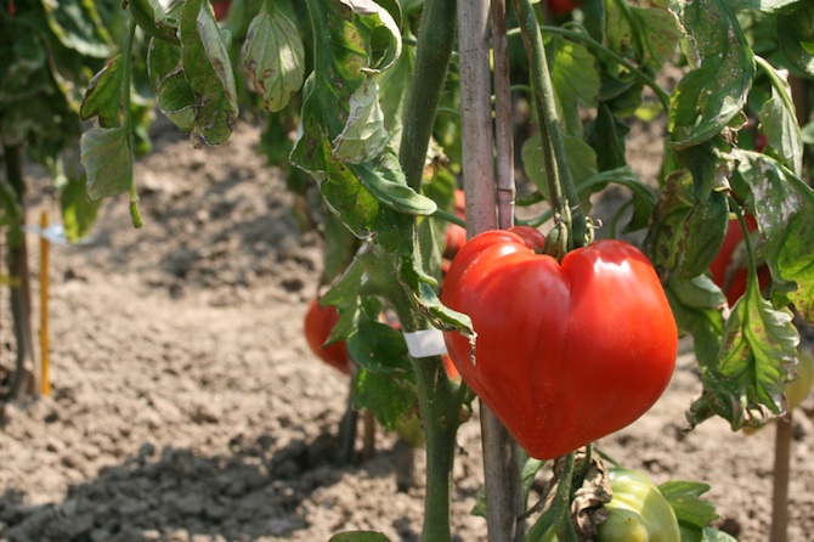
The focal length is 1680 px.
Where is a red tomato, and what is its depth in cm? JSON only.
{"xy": [560, 338], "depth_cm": 72.0}
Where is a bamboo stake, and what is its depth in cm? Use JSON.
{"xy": [45, 310], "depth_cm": 140.2}
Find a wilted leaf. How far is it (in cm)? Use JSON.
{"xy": [750, 365], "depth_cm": 82.8}
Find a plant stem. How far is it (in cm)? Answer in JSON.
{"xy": [126, 109], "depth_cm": 78.9}
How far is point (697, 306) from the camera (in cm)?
87.2
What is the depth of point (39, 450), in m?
1.311
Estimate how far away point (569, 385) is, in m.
0.723
